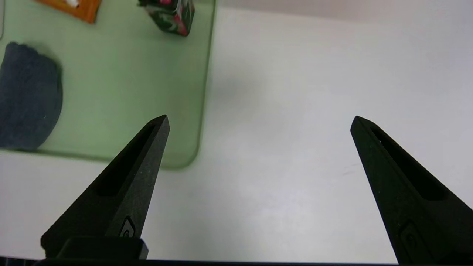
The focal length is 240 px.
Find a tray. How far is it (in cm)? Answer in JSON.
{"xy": [133, 67], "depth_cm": 32.4}
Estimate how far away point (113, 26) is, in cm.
32.5
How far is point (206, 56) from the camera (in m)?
0.328
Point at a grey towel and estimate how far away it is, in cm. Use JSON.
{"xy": [30, 81], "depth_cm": 27.9}
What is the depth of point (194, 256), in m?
0.318
